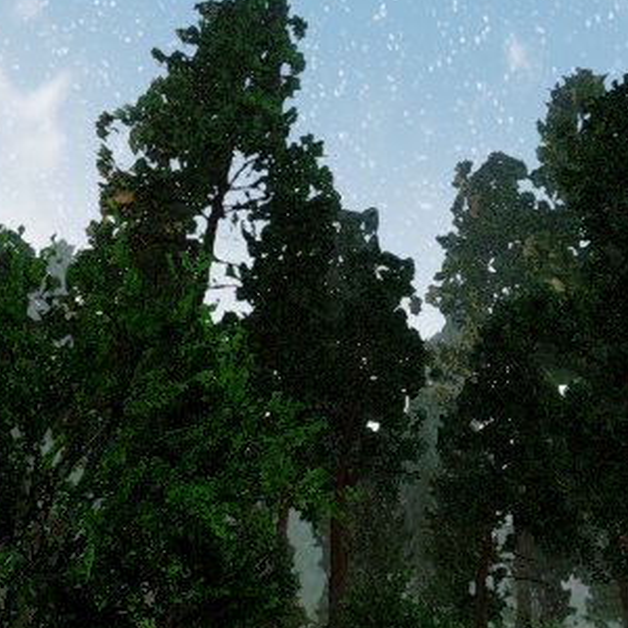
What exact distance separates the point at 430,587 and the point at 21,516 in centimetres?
5271

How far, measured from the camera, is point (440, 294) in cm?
8099

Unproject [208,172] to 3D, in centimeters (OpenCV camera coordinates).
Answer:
(-737, -998, 4526)

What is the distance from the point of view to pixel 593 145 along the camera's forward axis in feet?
139

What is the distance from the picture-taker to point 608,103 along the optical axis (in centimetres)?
4088

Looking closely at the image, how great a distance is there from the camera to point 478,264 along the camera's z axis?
256ft

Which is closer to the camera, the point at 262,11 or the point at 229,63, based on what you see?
the point at 229,63

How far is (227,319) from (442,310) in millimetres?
42594

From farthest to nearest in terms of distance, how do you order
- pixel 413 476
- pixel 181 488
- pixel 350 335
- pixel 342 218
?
pixel 342 218 → pixel 350 335 → pixel 413 476 → pixel 181 488

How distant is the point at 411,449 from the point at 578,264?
3431 centimetres

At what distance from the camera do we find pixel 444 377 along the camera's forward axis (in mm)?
79207

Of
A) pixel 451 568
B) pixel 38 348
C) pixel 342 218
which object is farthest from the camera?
pixel 342 218

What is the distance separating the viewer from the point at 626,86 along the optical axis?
40902 mm

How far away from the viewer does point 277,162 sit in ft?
144

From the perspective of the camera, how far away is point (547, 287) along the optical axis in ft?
248

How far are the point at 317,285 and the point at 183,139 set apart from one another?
1269 centimetres

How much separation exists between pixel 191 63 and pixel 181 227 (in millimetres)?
13842

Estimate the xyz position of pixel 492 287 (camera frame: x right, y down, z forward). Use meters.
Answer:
(20.55, -3.64, 79.61)

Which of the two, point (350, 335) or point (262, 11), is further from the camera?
point (262, 11)

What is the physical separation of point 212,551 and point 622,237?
28.2m

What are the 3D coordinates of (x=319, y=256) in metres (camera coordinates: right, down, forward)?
(0.31, -4.36, 47.62)

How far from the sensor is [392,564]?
69020mm

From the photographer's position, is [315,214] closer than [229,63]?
Yes
